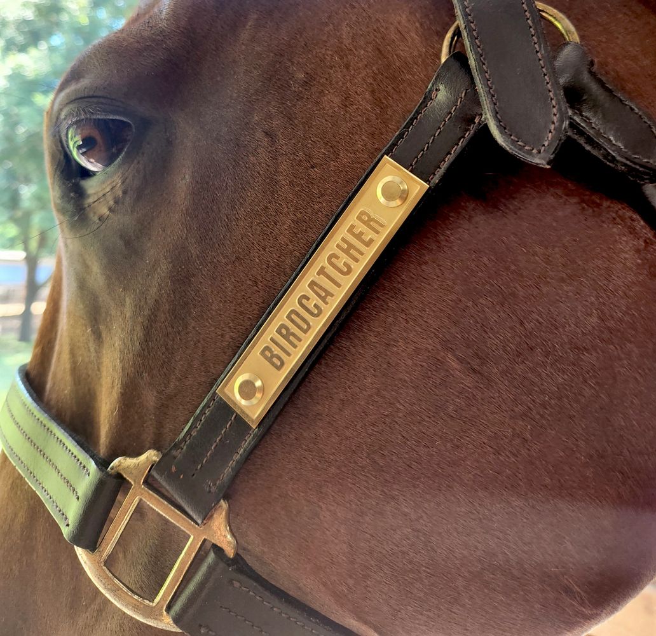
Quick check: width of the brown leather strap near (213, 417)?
About 1.0 inches.
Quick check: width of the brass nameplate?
About 0.8 inches.
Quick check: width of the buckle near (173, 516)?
About 2.5 inches.
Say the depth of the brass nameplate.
Somewhere near 11.6 inches.
